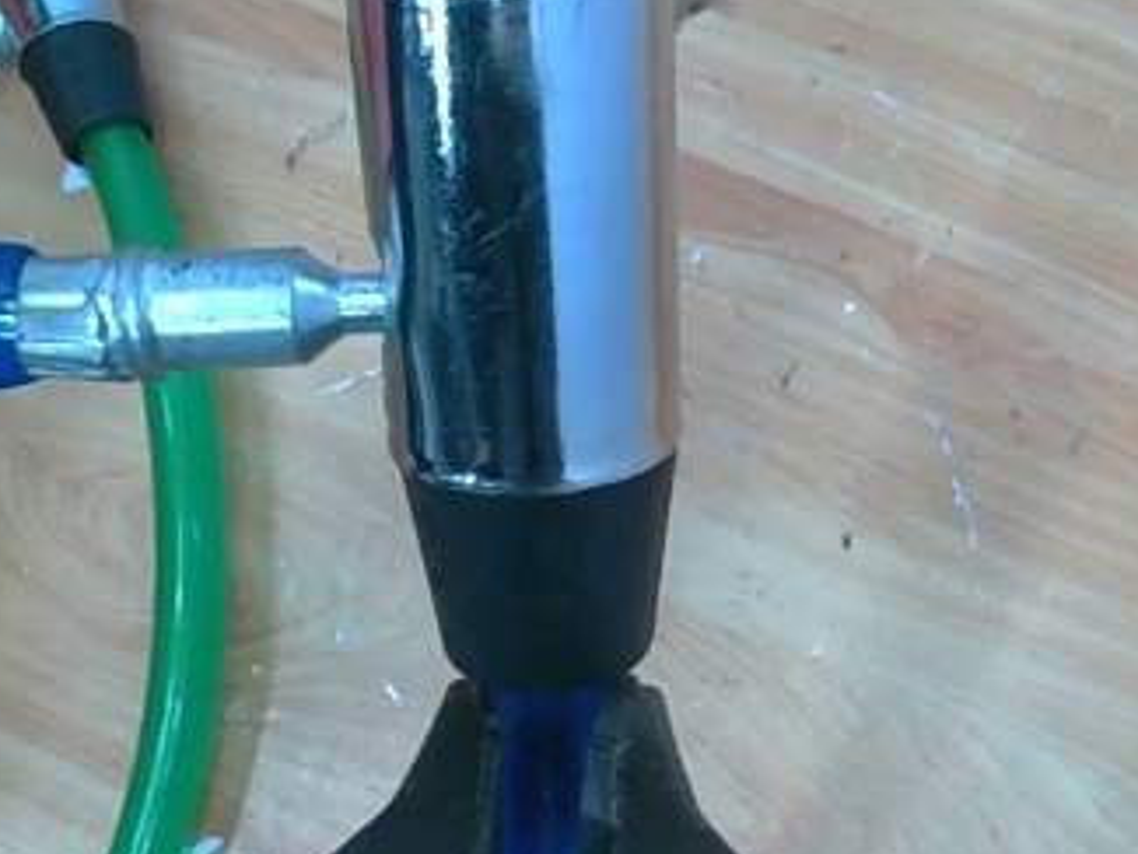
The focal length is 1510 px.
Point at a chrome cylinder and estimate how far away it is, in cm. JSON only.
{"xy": [505, 40], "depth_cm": 10.2}
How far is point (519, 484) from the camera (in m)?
0.117
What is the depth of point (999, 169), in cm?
27.4
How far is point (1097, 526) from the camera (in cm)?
26.2
